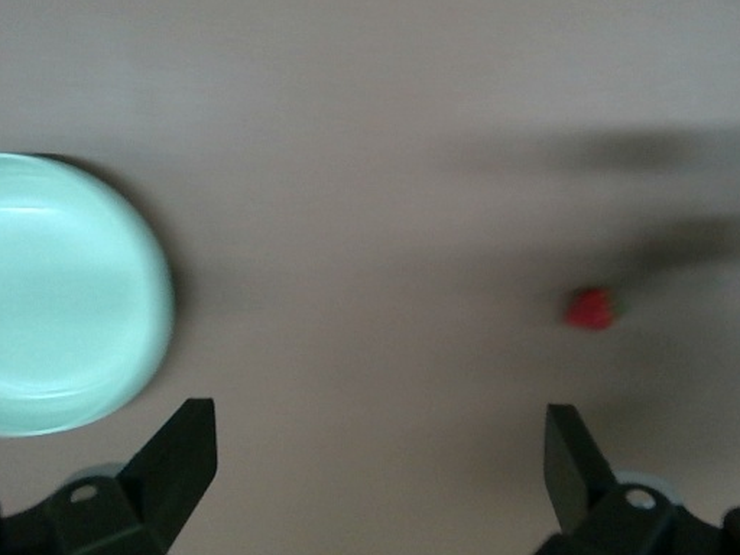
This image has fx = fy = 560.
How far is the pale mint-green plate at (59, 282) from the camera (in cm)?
40.2
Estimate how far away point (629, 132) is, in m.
0.410
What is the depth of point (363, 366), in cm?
42.7
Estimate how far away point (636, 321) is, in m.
0.435
